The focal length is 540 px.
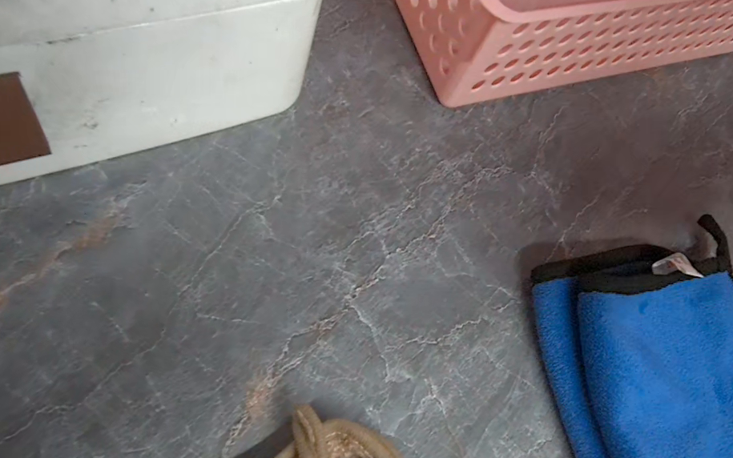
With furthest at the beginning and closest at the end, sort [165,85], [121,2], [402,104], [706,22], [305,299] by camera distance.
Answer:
1. [706,22]
2. [402,104]
3. [305,299]
4. [165,85]
5. [121,2]

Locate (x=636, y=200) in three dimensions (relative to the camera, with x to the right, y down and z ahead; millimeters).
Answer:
(184, -17, 355)

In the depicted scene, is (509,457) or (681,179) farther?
(681,179)

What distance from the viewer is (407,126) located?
324 mm

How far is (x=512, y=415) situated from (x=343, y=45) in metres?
0.221

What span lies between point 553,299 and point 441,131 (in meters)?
0.115

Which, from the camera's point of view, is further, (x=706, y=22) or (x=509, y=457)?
(x=706, y=22)

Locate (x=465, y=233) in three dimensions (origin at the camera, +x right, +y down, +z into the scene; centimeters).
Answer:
(5.8, 0.3, 30.7)

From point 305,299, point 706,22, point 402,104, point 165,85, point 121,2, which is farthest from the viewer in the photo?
point 706,22

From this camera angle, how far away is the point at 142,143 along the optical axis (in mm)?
270

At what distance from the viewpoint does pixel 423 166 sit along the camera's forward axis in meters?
0.316

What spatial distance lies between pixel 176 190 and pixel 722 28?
39.1 cm

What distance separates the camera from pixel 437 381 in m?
0.268

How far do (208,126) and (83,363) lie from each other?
0.119 metres

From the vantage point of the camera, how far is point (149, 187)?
0.880ft

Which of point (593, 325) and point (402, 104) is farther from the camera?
point (402, 104)

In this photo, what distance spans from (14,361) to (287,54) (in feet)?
0.549

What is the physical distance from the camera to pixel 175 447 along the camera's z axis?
0.227m

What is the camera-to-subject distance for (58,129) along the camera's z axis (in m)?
0.237

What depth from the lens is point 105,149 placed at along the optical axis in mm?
260

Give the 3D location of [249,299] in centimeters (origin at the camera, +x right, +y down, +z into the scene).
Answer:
(-5.4, 3.2, 25.9)

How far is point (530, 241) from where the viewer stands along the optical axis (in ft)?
1.044

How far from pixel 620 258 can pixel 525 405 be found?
11.1 centimetres
